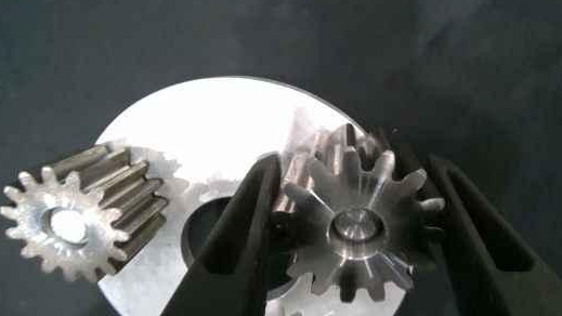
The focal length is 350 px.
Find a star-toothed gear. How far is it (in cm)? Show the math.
Location: (87, 210)
Endpoints: (66, 158), (107, 273)
Span in the image = sqrt((107 - 66)^2 + (273 - 158)^2) = 122 px
True span: about 4.0 cm
Distance = focal length * true span / span in the image = 350 * 4.0 / 122 = 11.5 cm
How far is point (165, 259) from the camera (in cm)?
14.7
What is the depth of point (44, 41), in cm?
12.3
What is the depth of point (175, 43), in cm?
12.1
